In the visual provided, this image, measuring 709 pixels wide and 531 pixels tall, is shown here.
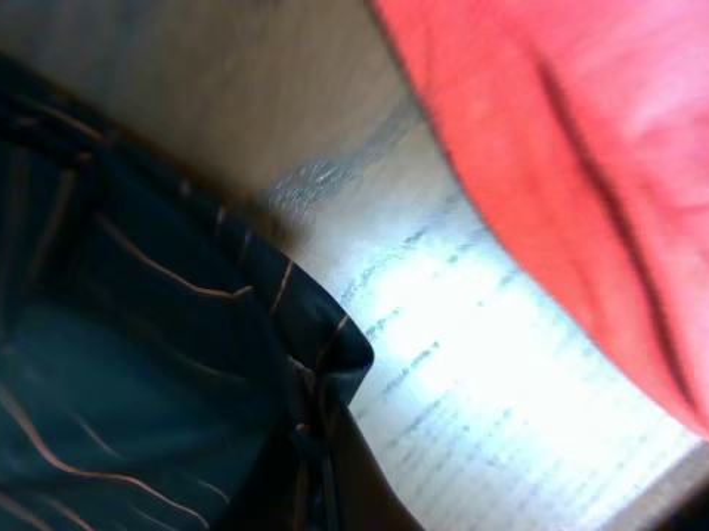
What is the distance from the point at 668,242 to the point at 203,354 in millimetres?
111

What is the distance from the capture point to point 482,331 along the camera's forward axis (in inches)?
5.32

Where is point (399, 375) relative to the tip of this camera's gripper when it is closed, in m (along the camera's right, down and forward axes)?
(0.021, -0.004, 0.041)

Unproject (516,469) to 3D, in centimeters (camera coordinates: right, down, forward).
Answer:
(5.1, 6.5, 15.7)

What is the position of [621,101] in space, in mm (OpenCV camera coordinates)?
(54, -33, 102)

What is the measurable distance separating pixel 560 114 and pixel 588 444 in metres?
0.11

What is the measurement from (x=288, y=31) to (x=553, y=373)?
11.7cm

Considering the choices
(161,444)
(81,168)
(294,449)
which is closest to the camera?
(294,449)

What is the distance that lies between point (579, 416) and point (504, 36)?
114mm

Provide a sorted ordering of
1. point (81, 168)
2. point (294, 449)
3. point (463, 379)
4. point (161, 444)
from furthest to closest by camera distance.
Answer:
point (463, 379), point (161, 444), point (81, 168), point (294, 449)

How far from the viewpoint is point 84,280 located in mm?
104

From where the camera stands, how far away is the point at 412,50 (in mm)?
101

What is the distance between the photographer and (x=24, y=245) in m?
0.10

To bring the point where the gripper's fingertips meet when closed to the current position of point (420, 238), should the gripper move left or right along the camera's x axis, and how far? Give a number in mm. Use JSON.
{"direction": "right", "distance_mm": 25}

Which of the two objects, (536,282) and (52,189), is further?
(536,282)

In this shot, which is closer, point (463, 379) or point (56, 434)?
point (56, 434)

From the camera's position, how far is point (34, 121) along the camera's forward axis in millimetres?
94

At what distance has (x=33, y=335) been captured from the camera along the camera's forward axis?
0.10m

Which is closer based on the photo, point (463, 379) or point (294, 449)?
point (294, 449)

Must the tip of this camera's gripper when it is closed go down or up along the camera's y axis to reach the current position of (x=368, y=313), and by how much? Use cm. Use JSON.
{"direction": "up", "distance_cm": 2.2}

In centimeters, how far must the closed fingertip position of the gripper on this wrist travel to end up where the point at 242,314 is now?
3.3

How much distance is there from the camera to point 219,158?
0.347 feet

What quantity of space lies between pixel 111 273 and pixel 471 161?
0.09 metres

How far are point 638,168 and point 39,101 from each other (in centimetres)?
12.8

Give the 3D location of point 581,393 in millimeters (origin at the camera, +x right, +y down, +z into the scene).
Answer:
(67, 38, 150)

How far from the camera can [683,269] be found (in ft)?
0.39

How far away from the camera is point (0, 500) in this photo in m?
0.11
